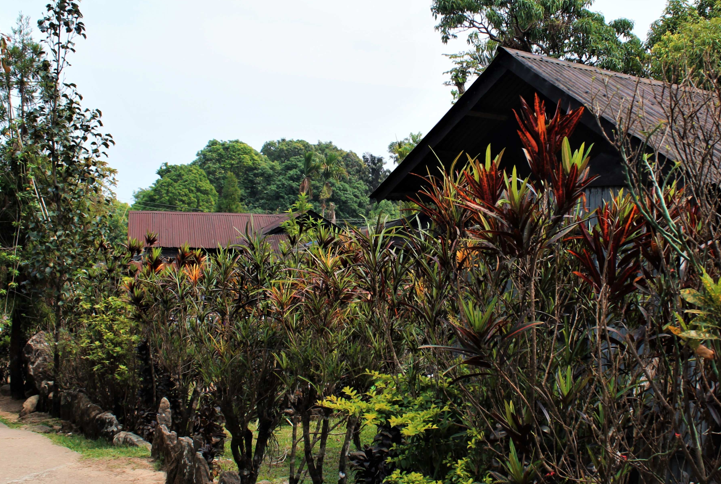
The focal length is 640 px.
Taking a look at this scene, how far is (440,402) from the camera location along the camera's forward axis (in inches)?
162

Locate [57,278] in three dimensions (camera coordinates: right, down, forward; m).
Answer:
(-5.35, 0.64, 11.72)

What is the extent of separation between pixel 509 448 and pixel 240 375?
393 cm

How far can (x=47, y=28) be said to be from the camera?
37.5 ft

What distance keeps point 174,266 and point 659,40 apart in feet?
60.2

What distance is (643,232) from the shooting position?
319cm

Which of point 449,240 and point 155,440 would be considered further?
point 155,440

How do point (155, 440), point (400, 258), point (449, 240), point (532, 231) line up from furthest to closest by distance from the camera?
point (155, 440), point (400, 258), point (449, 240), point (532, 231)

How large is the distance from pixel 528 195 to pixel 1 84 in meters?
12.7

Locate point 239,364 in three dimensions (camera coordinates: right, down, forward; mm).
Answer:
(-1223, 1250, 6664)

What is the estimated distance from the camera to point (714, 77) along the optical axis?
2.58m

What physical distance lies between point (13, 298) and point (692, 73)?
14.1 metres

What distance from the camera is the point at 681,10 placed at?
21158mm

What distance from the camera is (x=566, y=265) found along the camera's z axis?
3668 mm

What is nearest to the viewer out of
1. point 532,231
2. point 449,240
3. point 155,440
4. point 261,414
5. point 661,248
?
point 661,248

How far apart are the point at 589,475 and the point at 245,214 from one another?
42.6m

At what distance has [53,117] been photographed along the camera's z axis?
1156 cm

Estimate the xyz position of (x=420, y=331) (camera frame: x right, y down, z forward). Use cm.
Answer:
(47, 69, 494)

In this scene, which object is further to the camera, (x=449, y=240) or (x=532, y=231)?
(x=449, y=240)

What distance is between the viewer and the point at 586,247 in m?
3.21

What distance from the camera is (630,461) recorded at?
258cm

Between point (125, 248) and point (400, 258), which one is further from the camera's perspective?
point (125, 248)

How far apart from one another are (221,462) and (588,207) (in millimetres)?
6034
